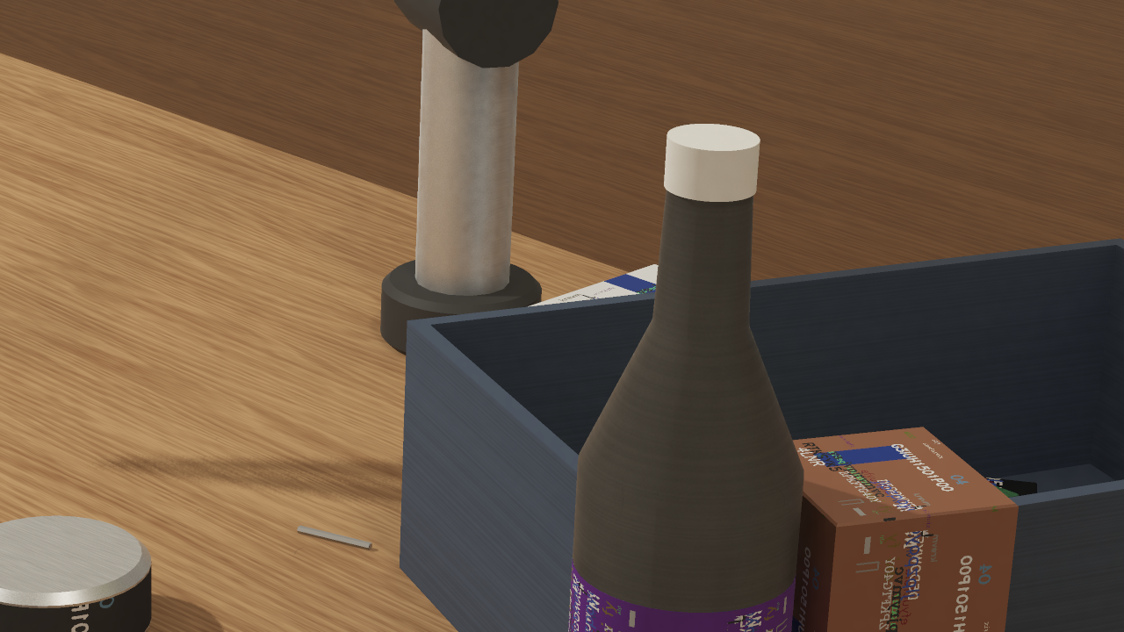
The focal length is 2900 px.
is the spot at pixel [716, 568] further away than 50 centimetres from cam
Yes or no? yes
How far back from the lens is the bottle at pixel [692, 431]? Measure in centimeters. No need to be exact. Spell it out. ninety-four centimetres
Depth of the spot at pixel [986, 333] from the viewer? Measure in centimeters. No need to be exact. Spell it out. one hundred forty-one centimetres
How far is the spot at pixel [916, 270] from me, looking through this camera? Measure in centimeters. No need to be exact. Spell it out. one hundred thirty-eight centimetres
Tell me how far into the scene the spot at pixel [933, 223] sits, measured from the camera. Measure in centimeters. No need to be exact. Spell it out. four hundred fifteen centimetres
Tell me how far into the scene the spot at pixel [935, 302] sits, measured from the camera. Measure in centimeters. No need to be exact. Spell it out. one hundred thirty-nine centimetres
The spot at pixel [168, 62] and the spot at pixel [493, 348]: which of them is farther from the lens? the spot at pixel [168, 62]
